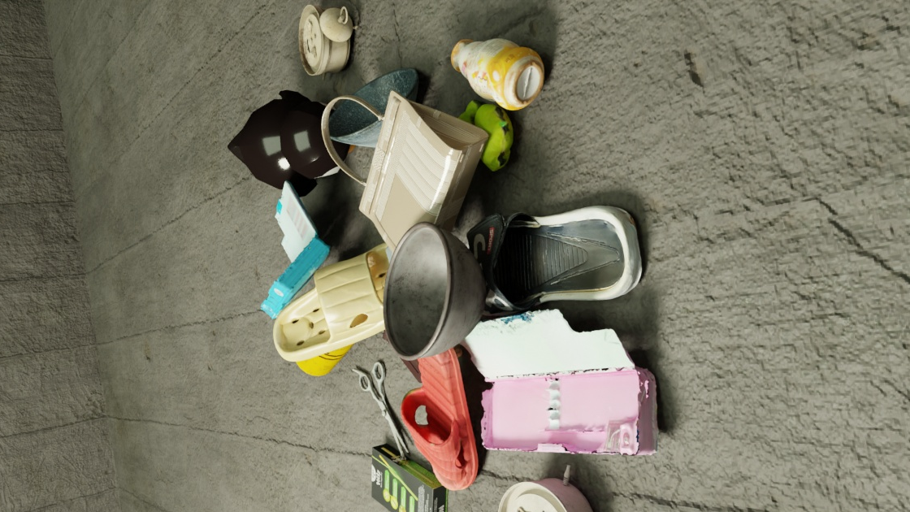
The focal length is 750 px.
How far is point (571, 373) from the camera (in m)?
0.74
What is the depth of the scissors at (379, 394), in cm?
108.9
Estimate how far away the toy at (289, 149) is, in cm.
105.9
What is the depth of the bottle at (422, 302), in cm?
92.1
